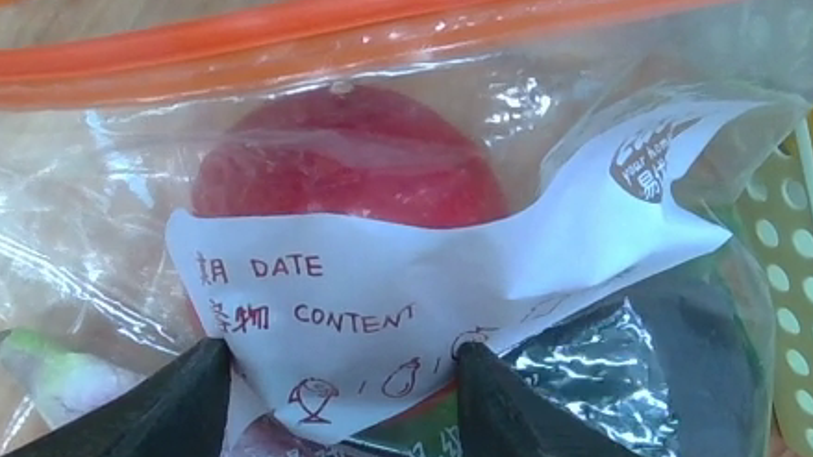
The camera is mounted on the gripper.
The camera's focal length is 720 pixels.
Only counting the approach direction, the red fruit at (363, 150) is forward of the fingertip plane by 1.1 centimetres.
In the left-right direction, the red fruit at (363, 150) is displaced from the claw by 0.5 centimetres right.
The left-right offset of the bag at (71, 102) with respect to the end effector is 3.7 centimetres left.
The white label at (343, 315) is at a depth of 12.3 centimetres.
